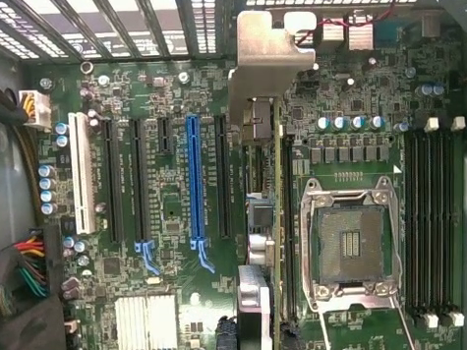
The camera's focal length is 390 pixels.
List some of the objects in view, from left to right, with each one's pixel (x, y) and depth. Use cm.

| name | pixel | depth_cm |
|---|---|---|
| multicolored cable bundle | [29, 101] | 25.5 |
| multicolored cable bundle | [31, 265] | 25.6 |
| white PCI slot | [82, 177] | 27.3 |
| black PCIe slot | [113, 178] | 28.2 |
| black RAM slot | [139, 177] | 28.2 |
| black RAM slot | [163, 124] | 27.8 |
| blue PCIe slot | [198, 242] | 28.3 |
| black PCIe slot | [221, 141] | 28.1 |
| black PCIe slot | [289, 278] | 29.5 |
| black RAM slot | [409, 175] | 29.2 |

